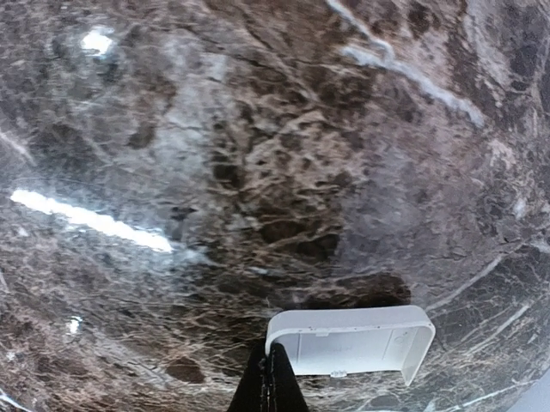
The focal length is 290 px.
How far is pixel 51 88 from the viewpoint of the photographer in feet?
0.20

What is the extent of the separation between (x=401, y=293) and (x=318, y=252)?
0.117 feet

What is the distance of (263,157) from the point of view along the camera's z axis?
70mm

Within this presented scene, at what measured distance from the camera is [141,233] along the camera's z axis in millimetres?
76

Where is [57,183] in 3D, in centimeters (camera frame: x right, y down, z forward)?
(-6.0, -0.7, 6.9)

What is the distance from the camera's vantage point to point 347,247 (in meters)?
0.08

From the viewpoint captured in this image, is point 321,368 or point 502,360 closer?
point 321,368

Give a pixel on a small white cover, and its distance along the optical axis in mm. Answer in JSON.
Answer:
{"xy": [348, 342], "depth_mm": 93}

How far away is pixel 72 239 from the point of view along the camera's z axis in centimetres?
7.6

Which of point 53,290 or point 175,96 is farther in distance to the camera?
point 53,290

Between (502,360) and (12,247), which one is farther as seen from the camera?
(502,360)

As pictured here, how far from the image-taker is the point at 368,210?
0.252 ft

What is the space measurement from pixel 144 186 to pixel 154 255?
2.1 centimetres

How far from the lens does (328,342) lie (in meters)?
0.09

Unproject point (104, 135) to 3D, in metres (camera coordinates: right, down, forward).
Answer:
(-0.041, -0.018, 0.066)

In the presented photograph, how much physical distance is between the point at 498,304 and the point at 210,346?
0.404 feet

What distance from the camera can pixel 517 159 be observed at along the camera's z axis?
0.238 feet

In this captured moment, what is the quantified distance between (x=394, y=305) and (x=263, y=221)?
0.184 ft
